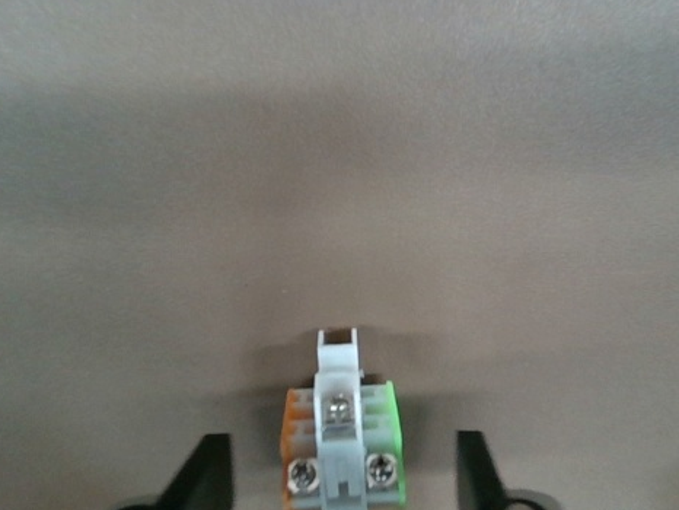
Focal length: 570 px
A string stretched from the light red button @ (340, 465) to pixel (265, 168) would measure 0.07 m.
The 3D distance between pixel (131, 245) and pixel (219, 105) comes to 0.04 m.
Relative to the camera, the light red button @ (340, 465) sits at a depth of 0.13 m.
Of the pair pixel (12, 18) and pixel (602, 369), the one farther out is pixel (602, 369).
From where the picture was taken, pixel (659, 295) is about 0.15 m away.
Pixel (265, 168) has a depth from the camera of 0.14 m.
Relative to the camera, pixel (131, 245) sits at a depth of 0.15 m.
